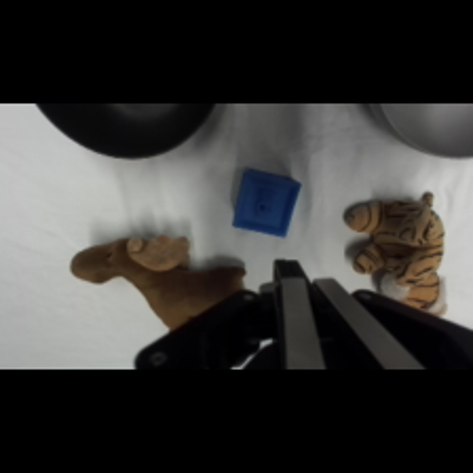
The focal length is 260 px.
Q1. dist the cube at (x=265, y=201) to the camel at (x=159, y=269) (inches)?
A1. Approx. 5.0 inches.

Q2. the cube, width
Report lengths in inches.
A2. Approx. 2.2 inches.

